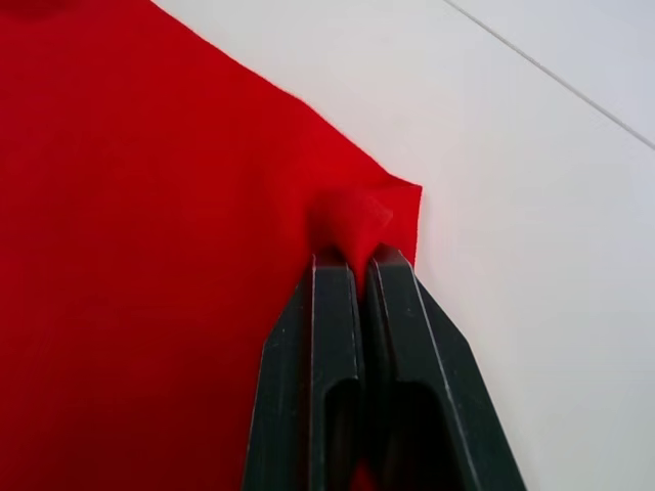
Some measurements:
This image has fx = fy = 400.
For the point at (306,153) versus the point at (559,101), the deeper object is the point at (559,101).
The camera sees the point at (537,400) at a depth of 9.0 cm.
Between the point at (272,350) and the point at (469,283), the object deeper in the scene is the point at (469,283).
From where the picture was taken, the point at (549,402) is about 9.0 cm away.
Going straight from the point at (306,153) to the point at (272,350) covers 6.6 cm.
